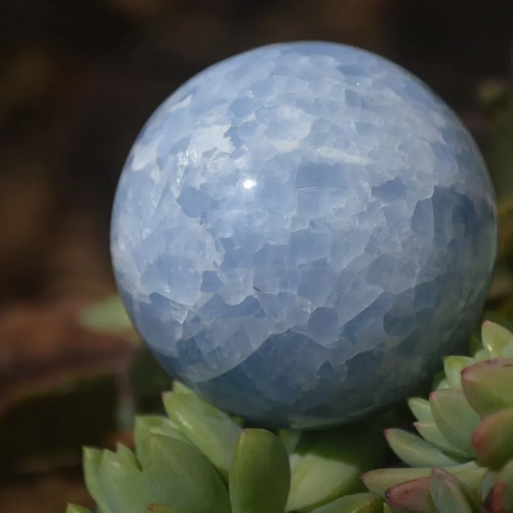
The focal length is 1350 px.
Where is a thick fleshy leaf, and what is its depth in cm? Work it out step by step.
Pixel: (415, 473)
Edges: (361, 480), (486, 473)
Apparent size = √((486 − 361)² + (480 − 473)²) = 125 px
Actual size ≈ 2.0 cm
Depth = focal length × actual size / apparent size = 1350 × 2.0 / 125 = 21.6 cm
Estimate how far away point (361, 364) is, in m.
0.226
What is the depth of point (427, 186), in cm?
22.7
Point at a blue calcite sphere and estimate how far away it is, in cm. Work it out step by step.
Pixel: (303, 234)
Edges: (166, 368), (441, 100)
Apparent size = √((441 − 166)² + (368 − 100)²) = 384 px
Actual size ≈ 6.5 cm
Depth = focal length × actual size / apparent size = 1350 × 6.5 / 384 = 22.9 cm
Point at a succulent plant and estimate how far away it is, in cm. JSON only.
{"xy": [491, 392], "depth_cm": 20.8}
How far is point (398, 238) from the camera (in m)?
0.223
